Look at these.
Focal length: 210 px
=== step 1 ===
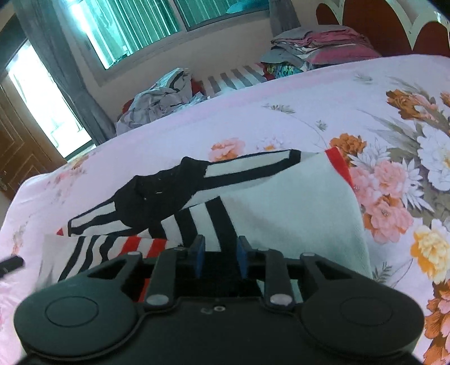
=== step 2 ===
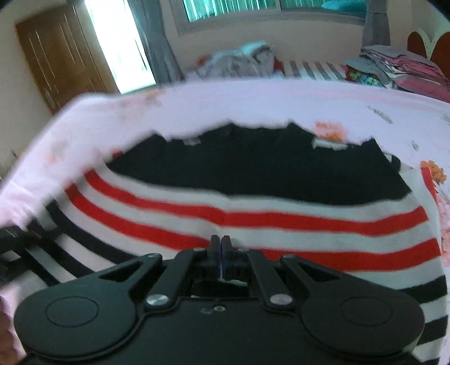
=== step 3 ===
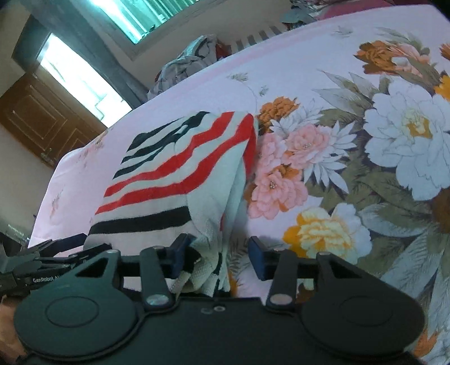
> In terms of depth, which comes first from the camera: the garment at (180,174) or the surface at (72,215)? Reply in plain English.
Should be the garment at (180,174).
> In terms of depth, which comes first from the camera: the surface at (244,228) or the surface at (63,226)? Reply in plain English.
The surface at (244,228) is nearer the lens.
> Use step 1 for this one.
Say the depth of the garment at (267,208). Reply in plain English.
It's about 205mm away.
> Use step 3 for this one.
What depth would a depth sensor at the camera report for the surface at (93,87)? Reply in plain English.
It's about 3134mm away.
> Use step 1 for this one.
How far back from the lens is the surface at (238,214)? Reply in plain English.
Its depth is about 212mm.
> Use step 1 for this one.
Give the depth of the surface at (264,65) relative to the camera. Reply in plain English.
It's 1226mm away.
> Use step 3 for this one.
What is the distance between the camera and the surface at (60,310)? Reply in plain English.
Close to 40mm.
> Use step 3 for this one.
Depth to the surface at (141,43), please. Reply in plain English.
I'd estimate 1464mm.
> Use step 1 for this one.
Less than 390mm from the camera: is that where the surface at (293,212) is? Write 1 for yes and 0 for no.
1
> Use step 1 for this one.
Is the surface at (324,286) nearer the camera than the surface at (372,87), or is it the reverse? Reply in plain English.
That's the surface at (324,286).
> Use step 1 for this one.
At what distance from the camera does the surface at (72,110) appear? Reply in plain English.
1531mm.
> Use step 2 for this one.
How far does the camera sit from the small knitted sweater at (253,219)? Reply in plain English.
Around 186mm.
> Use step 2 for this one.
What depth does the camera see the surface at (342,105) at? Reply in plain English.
Depth: 310mm.
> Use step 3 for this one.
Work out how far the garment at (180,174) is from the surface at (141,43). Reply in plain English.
Just about 1980mm.
